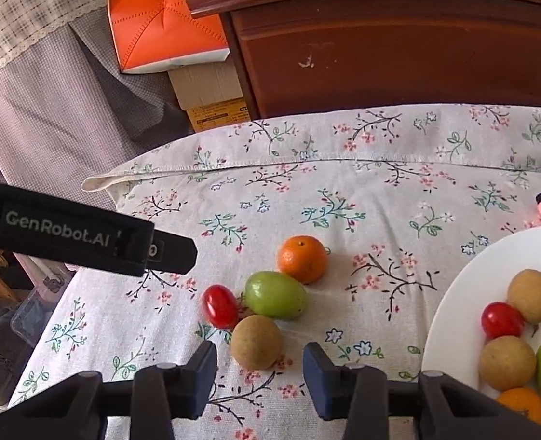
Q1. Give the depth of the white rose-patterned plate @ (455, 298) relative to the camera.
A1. 17.3 cm.

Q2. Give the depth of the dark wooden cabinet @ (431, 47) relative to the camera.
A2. 28.2 cm.

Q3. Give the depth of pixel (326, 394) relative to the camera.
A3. 9.1 cm.

